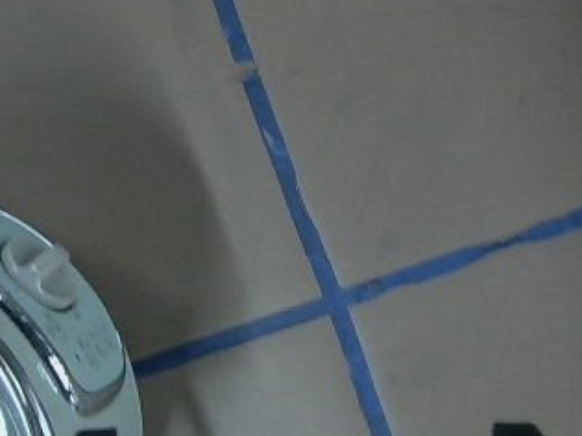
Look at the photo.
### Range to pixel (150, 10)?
That's 44.1 centimetres.

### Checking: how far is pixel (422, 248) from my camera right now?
44.8 centimetres from the camera.

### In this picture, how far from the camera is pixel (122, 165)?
Around 45.0 centimetres.

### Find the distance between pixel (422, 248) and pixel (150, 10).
I get 18.8 centimetres.

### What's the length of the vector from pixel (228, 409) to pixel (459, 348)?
Roughly 12.4 centimetres.

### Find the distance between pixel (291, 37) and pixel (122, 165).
My estimate is 11.1 centimetres.

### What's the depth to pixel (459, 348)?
About 45.3 centimetres from the camera.

